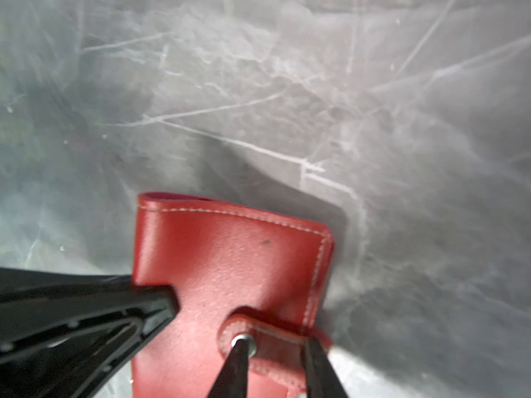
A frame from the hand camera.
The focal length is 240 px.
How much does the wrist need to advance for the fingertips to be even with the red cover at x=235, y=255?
It's 2.0 centimeters.

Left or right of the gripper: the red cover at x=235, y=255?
That's left.

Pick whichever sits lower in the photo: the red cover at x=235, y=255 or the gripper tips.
The gripper tips are lower in the photo.

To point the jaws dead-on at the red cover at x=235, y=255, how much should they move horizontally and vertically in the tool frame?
The gripper should go 1.4 centimeters left and 2.8 centimeters up.

